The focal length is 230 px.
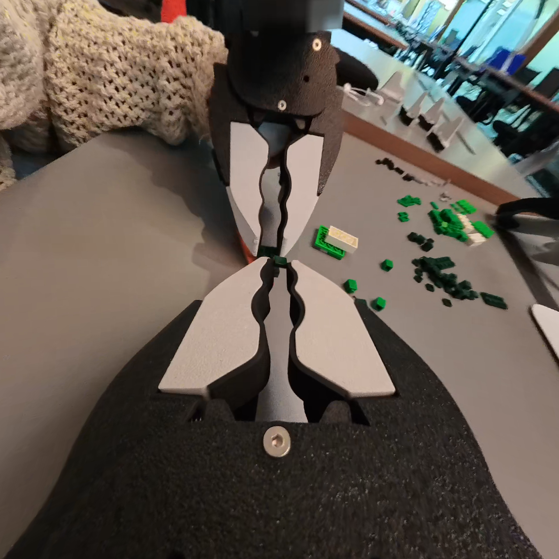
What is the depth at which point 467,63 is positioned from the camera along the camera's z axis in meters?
3.08

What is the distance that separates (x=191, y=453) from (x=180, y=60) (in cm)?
27.0

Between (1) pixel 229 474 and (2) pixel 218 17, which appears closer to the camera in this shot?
(1) pixel 229 474

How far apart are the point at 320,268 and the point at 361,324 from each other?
0.478 feet

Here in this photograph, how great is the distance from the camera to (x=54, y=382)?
0.12 meters

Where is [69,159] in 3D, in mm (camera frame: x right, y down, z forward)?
(-179, -102, 200)

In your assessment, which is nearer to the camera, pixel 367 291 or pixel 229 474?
pixel 229 474

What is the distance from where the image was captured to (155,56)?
199 millimetres

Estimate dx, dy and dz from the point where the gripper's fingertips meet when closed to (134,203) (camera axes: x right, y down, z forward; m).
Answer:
(-0.122, -0.054, 0.053)

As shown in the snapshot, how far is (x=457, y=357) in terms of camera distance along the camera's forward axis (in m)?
0.22

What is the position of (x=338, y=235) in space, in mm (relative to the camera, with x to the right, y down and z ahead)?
(59, -44, 236)

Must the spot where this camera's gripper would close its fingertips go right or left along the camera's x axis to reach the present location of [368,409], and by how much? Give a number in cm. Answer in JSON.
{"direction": "right", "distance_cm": 2.2}

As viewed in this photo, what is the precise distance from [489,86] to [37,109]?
3.86 metres

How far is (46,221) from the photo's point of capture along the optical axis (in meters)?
0.16

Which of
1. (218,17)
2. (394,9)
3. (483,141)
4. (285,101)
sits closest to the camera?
(285,101)

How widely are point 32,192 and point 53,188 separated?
0.042ft

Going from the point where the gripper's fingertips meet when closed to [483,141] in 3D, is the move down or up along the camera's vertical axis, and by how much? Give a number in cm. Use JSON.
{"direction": "up", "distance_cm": 40.8}

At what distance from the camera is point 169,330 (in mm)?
80

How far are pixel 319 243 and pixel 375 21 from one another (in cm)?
306.8

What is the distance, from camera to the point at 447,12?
4.32 m

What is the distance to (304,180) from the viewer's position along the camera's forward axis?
174 millimetres

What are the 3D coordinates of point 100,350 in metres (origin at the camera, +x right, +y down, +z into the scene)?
(-0.102, 0.040, 0.133)

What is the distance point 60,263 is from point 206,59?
0.19 metres

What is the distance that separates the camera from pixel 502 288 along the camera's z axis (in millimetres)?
314

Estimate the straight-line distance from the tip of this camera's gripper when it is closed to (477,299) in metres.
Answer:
0.28

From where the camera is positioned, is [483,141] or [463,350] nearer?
[463,350]

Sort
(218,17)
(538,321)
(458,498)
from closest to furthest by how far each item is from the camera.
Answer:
(458,498), (538,321), (218,17)
